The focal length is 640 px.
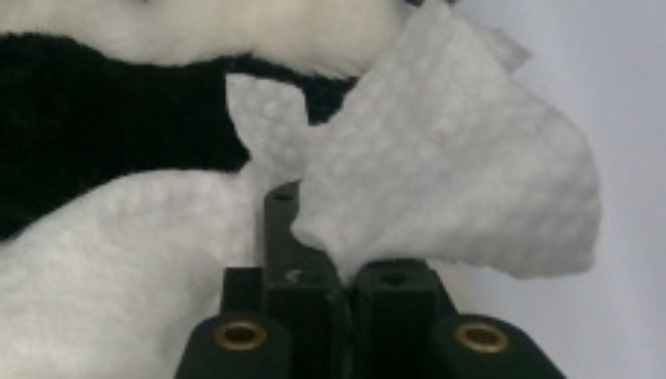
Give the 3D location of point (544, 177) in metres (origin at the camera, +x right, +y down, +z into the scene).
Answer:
(0.028, -0.002, 0.090)

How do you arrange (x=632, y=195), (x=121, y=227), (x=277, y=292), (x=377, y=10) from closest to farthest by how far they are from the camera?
(x=277, y=292) → (x=121, y=227) → (x=377, y=10) → (x=632, y=195)

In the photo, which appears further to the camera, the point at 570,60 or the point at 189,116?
the point at 570,60

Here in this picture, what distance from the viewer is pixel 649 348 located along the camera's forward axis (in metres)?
0.24

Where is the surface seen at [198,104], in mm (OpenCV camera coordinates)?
(-33, -21, 153)

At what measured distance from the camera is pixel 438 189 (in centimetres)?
9.1

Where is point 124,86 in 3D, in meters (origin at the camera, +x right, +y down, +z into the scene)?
(-0.051, -0.025, 0.152)

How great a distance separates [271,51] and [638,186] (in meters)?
0.18

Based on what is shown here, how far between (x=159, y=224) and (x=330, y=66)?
0.199ft

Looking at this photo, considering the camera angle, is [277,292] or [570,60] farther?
[570,60]

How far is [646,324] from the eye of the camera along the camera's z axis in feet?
0.79

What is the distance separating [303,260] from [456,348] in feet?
0.08

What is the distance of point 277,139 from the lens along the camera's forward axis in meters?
0.11

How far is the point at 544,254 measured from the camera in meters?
0.10

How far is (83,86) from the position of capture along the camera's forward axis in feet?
0.49

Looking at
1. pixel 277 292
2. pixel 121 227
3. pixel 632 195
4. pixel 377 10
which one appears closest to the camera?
pixel 277 292

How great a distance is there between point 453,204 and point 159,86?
0.09m

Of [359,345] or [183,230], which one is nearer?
[359,345]

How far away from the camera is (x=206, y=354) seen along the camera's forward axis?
0.07 metres

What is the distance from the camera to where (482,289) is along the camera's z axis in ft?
0.77

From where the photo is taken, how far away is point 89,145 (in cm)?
15.0

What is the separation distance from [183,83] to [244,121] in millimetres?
52

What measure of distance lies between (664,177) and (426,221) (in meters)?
0.21
